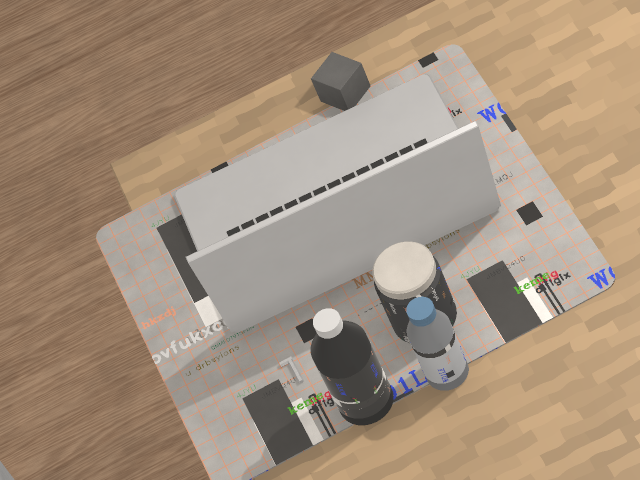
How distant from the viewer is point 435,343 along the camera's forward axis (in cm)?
247.2

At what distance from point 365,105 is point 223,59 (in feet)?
4.814

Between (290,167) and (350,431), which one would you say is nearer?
(350,431)

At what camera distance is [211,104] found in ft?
13.728

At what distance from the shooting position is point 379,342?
8.552ft

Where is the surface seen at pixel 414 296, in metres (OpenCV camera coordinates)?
(0.103, 0.062, 2.513)

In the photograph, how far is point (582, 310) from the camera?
2.559 meters

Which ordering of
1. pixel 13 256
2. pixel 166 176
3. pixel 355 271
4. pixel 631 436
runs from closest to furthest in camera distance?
pixel 631 436 → pixel 355 271 → pixel 166 176 → pixel 13 256

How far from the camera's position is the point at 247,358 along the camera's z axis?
2.645 meters

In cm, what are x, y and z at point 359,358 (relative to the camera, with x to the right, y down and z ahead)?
(4.2, 12.7, 245.8)

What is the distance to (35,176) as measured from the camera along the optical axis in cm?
420.0

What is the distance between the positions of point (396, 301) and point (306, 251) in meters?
0.120

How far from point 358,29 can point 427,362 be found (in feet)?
5.802

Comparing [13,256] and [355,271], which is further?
[13,256]

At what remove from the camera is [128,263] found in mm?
2776

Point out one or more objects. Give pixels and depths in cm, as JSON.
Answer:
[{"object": "block", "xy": [340, 82], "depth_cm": 279.0}]

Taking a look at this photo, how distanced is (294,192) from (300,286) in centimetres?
16.5

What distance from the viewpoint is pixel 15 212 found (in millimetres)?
4162
